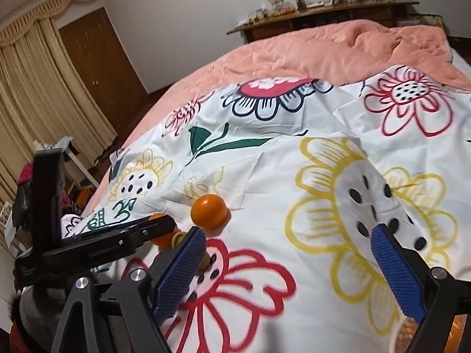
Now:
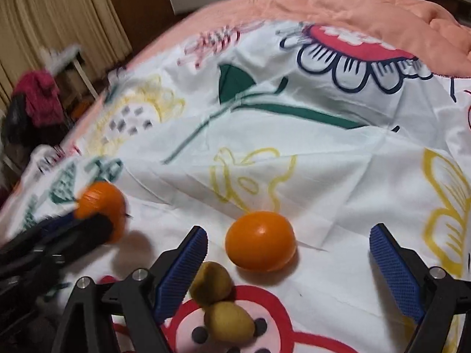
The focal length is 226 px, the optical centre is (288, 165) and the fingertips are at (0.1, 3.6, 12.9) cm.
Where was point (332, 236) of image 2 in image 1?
[244, 199]
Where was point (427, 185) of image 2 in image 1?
[300, 156]
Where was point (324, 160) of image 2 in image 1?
[239, 163]
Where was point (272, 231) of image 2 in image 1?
[211, 201]
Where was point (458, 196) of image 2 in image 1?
[331, 155]
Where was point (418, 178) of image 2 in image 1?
[294, 154]
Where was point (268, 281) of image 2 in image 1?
[217, 233]
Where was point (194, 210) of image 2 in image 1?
[177, 209]
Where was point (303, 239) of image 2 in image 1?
[231, 206]
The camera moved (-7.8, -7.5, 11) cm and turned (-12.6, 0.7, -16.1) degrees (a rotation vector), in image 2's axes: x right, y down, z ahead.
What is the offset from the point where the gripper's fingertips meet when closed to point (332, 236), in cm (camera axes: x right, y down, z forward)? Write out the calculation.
Match in image 1: (244, 199)
Lens distortion: small
Without the rotation = (244, 199) rotated by (12.6, -0.7, 16.1) degrees = (241, 136)
Disparity in y = 136 − 236 = -100 px
Pixels from centre = 136 − 165 = -29 px
Depth = (focal length × move down − pixels from centre × move ahead) / disparity = (226 × (-7.5) − (-29) × 11) / (-100) = (-1695 − (-319)) / (-100) = -1376 / (-100) = 13.8 cm
Right of the camera ≈ 2.8 cm
Down from the camera ≈ 4.6 cm
From the fingertips = (right, down, depth) − fingertips = (2.8, 4.6, 13.8) − (0.1, 3.6, 12.9) = (2.7, 1.0, 0.9) cm
Between the fingers? maybe
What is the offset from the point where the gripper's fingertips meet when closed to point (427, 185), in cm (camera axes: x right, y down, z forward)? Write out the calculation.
Match in image 1: (300, 156)
Lens distortion: too large to triangulate
Depth ≈ 14.0 cm
Right of the camera ≈ 10.0 cm
Down from the camera ≈ 1.5 cm
From the fingertips = (right, down, depth) − fingertips = (10.0, 1.5, 14.0) − (0.1, 3.6, 12.9) = (9.9, -2.1, 1.1) cm
Between the fingers? no
